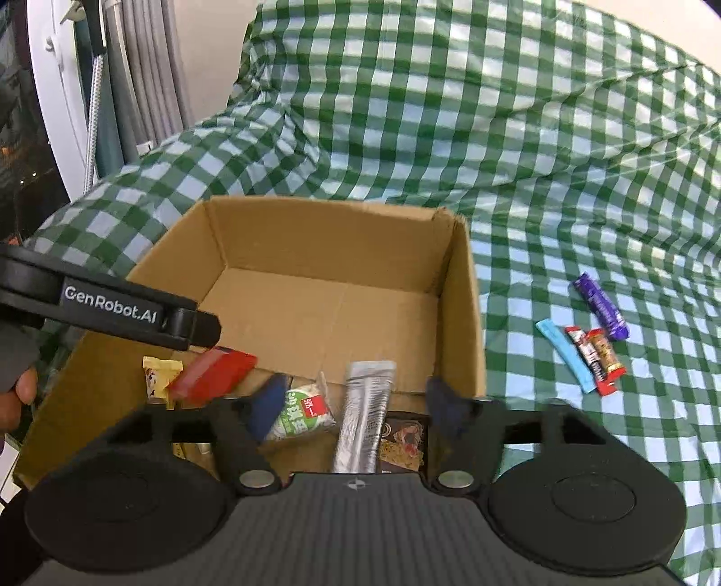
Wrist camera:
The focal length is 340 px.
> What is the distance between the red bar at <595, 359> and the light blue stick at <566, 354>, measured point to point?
4.0 centimeters
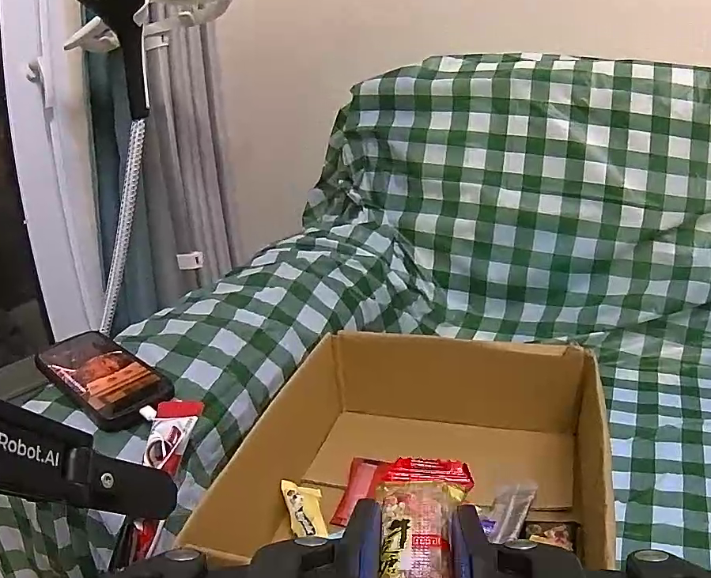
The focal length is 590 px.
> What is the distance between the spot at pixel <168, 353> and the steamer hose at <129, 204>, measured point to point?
47.4 centimeters
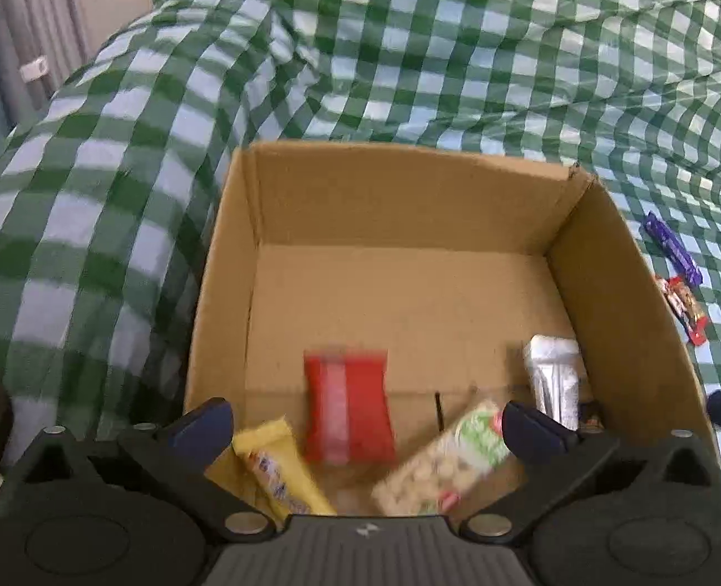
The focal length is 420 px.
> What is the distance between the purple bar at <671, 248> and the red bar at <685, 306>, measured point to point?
8.5 centimeters
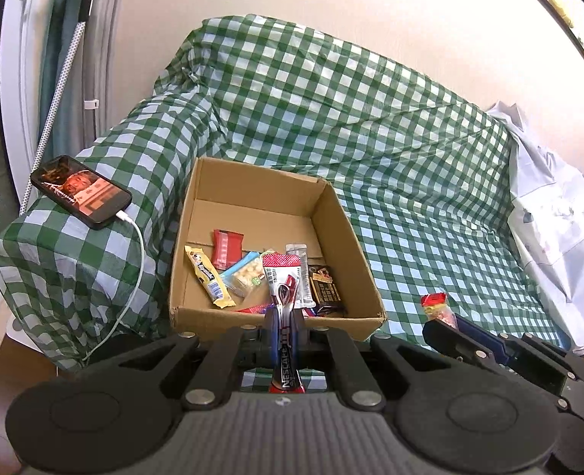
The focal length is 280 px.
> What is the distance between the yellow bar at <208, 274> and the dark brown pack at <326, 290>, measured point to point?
19.7 centimeters
